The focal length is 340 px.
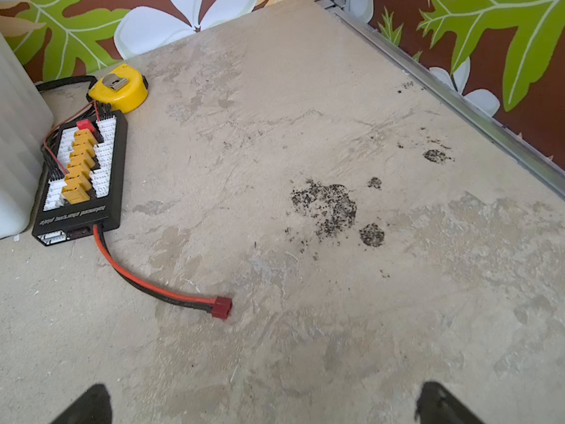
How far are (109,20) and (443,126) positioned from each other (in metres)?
0.43

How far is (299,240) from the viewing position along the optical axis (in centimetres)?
26.2

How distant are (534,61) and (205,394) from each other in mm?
380

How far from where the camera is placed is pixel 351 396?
201 mm

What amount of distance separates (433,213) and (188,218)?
0.20 m

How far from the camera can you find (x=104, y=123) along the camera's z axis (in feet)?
1.12

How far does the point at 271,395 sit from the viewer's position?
0.671 ft

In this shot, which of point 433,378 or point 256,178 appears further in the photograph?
point 256,178

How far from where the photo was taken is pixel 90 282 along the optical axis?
0.26m

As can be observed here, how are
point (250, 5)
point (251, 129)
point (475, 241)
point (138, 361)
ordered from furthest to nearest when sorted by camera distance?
1. point (250, 5)
2. point (251, 129)
3. point (475, 241)
4. point (138, 361)

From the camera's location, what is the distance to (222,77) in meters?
0.40

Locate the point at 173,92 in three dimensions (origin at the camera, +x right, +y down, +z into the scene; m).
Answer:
(-0.129, -0.132, 0.388)

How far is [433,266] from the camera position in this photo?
0.24 meters

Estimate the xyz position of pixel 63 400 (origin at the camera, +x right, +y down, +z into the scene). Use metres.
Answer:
(-0.144, 0.115, 0.210)

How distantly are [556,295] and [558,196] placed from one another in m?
0.08

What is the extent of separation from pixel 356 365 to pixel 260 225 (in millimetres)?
119

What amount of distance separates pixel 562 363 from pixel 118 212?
0.33 meters

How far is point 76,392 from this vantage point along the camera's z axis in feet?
0.70

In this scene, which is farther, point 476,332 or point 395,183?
point 395,183

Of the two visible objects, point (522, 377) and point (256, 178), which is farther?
point (256, 178)

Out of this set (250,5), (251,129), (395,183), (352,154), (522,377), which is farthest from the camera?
(250,5)

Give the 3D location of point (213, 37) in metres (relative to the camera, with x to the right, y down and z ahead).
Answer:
(-0.096, -0.223, 0.450)

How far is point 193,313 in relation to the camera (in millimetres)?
236
